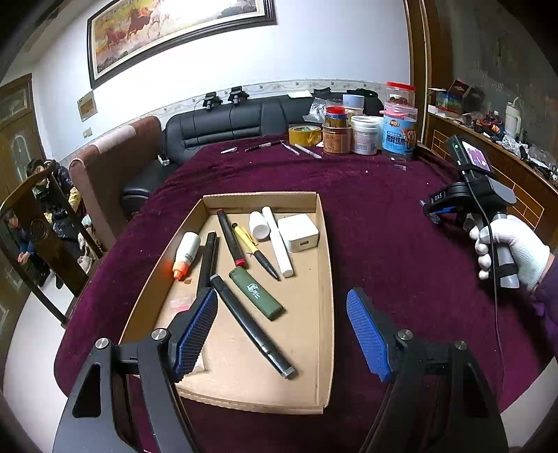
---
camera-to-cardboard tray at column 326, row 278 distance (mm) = 218
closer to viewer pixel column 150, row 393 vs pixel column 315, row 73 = pixel column 150, row 393
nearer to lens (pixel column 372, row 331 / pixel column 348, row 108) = pixel column 372, row 331
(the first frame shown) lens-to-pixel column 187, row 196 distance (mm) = 440
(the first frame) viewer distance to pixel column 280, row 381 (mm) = 160
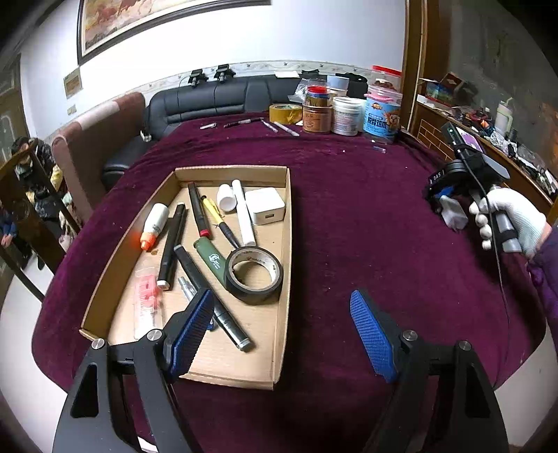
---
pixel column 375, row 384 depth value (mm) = 143
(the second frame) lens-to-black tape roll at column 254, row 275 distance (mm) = 228
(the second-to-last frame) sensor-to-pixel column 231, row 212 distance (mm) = 364
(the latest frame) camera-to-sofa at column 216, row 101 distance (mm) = 1253
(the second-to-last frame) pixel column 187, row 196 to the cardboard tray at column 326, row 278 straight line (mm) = 364
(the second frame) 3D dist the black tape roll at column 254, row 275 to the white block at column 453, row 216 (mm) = 337
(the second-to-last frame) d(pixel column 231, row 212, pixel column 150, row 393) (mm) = 338
